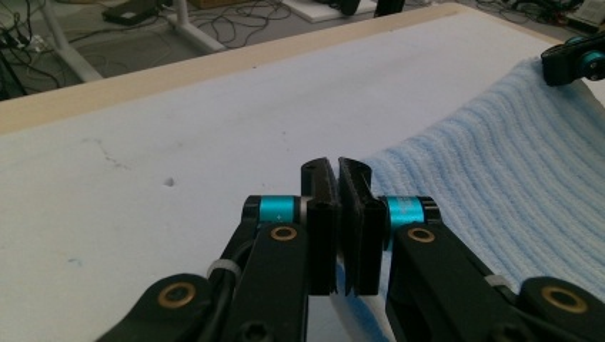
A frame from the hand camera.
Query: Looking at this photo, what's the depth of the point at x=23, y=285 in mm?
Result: 134
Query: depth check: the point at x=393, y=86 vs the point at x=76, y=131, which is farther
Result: point at x=393, y=86
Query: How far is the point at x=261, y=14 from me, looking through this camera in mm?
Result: 2052
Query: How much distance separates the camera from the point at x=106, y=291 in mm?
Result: 136
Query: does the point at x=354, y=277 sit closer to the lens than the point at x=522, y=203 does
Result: yes
